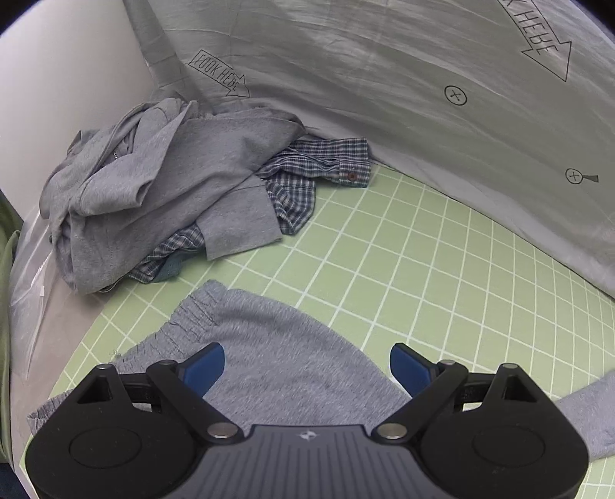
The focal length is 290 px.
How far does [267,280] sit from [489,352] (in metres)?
0.253

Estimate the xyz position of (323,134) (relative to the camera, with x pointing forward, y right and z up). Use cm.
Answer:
(42.4, 2.7, 23.7)

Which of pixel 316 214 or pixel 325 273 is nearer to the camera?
pixel 325 273

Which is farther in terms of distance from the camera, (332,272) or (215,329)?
(332,272)

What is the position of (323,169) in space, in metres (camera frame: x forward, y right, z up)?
(0.378, 0.023, 0.153)

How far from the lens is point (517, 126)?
24.0 centimetres

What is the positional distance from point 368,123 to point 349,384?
1.177 ft

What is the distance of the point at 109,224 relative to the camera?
0.253 meters

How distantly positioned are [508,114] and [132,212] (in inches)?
17.65

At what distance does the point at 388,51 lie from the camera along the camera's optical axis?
26.0cm

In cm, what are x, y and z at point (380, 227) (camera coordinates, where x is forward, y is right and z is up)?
(34.6, 9.2, 6.5)

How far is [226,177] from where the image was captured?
0.315 m

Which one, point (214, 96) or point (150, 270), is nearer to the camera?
point (150, 270)

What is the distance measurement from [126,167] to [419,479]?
1.098 ft

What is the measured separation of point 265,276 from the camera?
1.019ft

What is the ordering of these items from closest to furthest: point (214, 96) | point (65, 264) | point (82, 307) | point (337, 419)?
point (337, 419) < point (65, 264) < point (82, 307) < point (214, 96)

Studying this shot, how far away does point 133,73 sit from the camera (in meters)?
0.391

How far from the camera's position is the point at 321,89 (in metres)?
0.365

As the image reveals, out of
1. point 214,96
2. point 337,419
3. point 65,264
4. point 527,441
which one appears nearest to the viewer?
point 527,441

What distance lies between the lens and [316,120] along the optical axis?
0.418 metres

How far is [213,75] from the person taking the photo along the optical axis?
41.0cm

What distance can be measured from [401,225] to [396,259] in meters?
0.056

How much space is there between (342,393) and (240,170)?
0.277 metres
